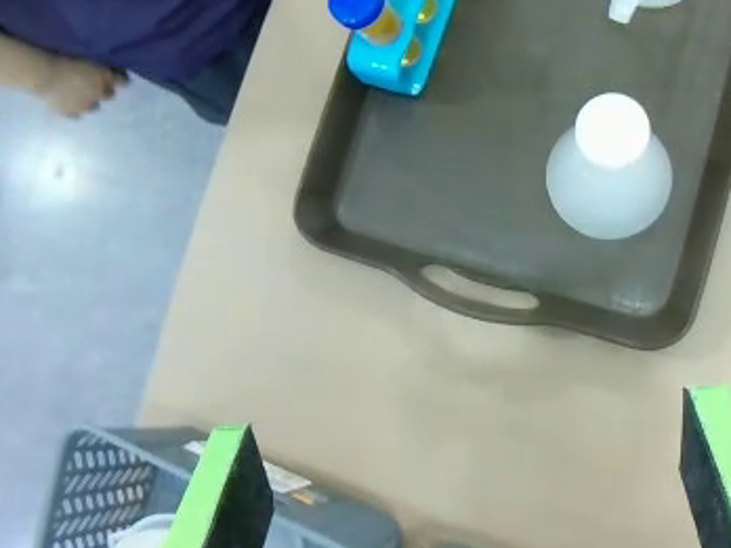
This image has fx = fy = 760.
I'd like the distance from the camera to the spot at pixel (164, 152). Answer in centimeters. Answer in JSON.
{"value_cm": 168.9}
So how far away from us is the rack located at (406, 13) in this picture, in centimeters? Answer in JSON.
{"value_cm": 49.6}
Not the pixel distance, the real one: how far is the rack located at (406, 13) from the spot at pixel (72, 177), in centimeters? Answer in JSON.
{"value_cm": 147.1}
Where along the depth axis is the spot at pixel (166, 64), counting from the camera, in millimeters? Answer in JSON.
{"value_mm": 710}
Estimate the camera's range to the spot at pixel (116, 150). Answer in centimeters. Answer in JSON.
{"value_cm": 173.0}
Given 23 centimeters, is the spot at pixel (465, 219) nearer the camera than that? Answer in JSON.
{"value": false}
